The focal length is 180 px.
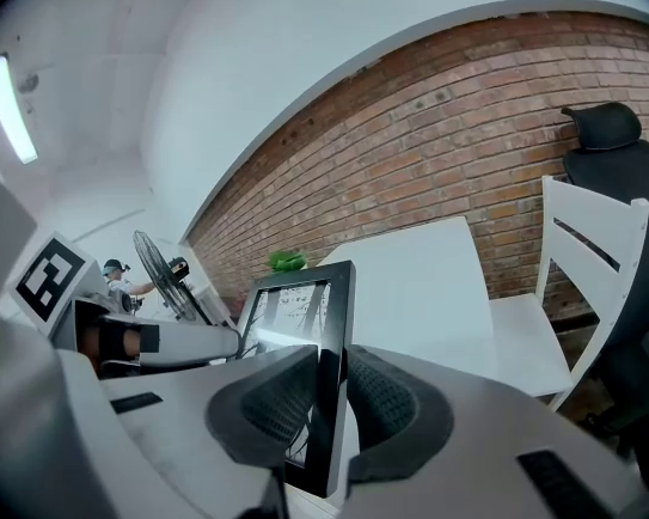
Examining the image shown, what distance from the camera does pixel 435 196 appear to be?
0.624 metres

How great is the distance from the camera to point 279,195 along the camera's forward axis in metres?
1.051

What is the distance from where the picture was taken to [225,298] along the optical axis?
2.526m

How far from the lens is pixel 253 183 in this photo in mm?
1113

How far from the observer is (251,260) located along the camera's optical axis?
5.110 feet

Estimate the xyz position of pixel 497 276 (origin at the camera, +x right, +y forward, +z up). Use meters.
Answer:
(0.761, 0.605, -0.076)

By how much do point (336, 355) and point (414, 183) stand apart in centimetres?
73.8

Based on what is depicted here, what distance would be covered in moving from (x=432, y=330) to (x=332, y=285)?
21.1cm

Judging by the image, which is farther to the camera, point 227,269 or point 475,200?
point 227,269

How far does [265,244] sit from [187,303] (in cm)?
81.3

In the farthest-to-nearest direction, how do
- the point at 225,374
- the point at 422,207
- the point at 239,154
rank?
the point at 239,154 → the point at 422,207 → the point at 225,374

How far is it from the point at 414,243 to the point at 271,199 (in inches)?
34.97

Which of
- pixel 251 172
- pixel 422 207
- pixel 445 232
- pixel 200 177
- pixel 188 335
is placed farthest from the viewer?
pixel 200 177

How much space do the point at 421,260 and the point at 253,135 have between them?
3.094ft

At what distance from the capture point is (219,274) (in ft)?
7.243

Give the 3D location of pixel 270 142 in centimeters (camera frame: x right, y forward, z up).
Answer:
(-30.7, 90.2, 65.7)

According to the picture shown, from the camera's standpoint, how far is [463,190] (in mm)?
557

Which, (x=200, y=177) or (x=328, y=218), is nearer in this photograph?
(x=328, y=218)

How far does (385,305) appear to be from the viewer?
352 millimetres

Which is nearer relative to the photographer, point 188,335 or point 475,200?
point 188,335

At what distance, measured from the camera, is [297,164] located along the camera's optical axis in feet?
2.915

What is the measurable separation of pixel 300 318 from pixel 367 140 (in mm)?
780

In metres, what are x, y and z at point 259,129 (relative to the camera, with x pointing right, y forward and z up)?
(-0.319, 0.751, 0.632)
